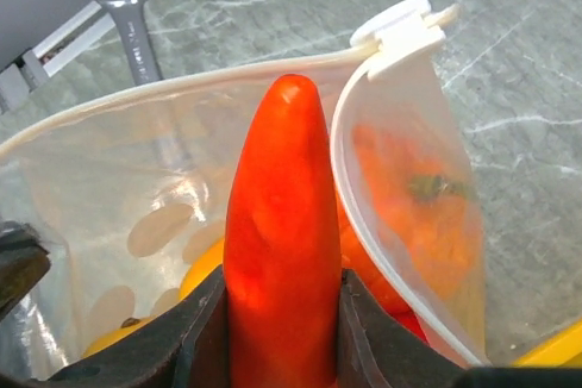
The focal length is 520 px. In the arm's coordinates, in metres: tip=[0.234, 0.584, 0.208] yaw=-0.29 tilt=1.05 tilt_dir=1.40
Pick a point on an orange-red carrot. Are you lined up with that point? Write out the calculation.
Orange-red carrot: at (283, 202)
Spot straight below the gripper: (286, 276)
Error right in the picture ≈ 0.010 m
Error up in the picture ≈ 0.013 m
Picture right, in the arm's axes = (cos(yaw), sin(yaw)) = (cos(-0.29), sin(-0.29)) = (0.958, -0.286)
Picture up, in the arm's axes = (-sin(yaw), cos(yaw)) = (0.286, 0.958)
Move = error right × picture right + error up × picture up = 0.010 × (0.958, -0.286) + 0.013 × (0.286, 0.958) = (0.013, 0.010) m
New position = tip + move = (0.234, 0.584) + (0.013, 0.010) = (0.247, 0.594) m
Length of the move = √(0.013² + 0.010²) = 0.016 m
Lined up (within 0.02 m)? 0.016 < 0.02, so yes
